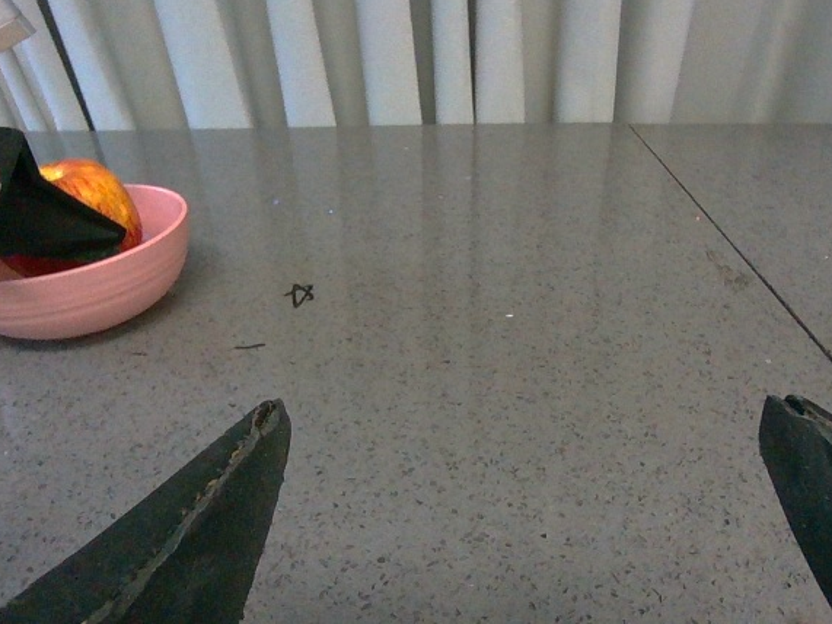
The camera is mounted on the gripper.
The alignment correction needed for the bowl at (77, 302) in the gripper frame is 8.1 inches left and 3.5 inches down.
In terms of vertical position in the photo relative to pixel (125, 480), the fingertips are further up.
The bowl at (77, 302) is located 11.2 inches from the end effector's fingertips.
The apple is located 13.5 inches from the end effector's fingertips.
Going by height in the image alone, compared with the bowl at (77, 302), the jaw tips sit lower.
